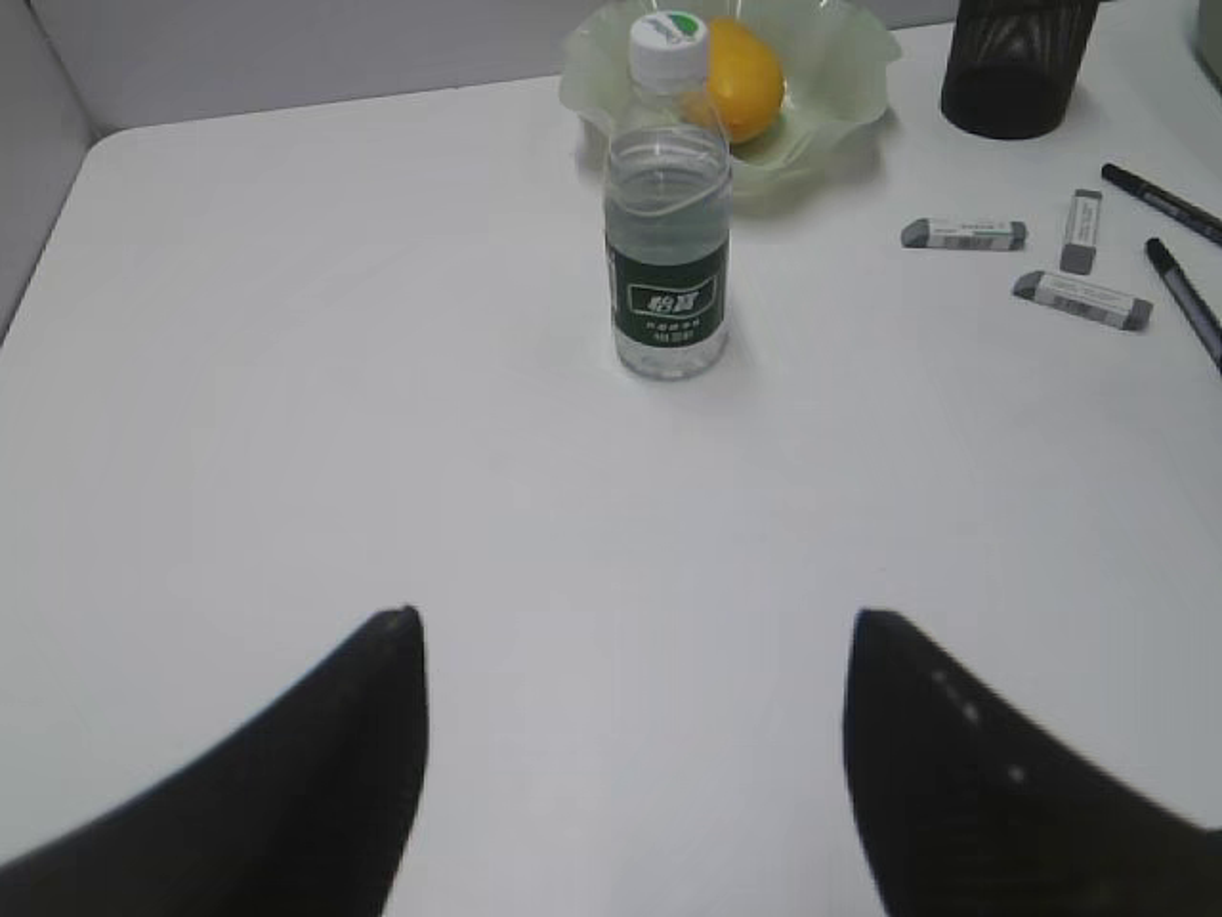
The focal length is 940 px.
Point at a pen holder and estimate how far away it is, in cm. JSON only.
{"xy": [1012, 58], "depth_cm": 56.9}
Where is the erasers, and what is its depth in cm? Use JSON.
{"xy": [965, 234], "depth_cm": 52.7}
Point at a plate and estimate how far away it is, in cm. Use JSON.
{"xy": [841, 98], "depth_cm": 60.7}
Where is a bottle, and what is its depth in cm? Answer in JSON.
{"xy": [669, 251], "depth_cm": 42.0}
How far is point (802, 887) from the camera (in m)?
0.320
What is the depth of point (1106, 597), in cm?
38.4
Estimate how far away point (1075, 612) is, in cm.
38.0
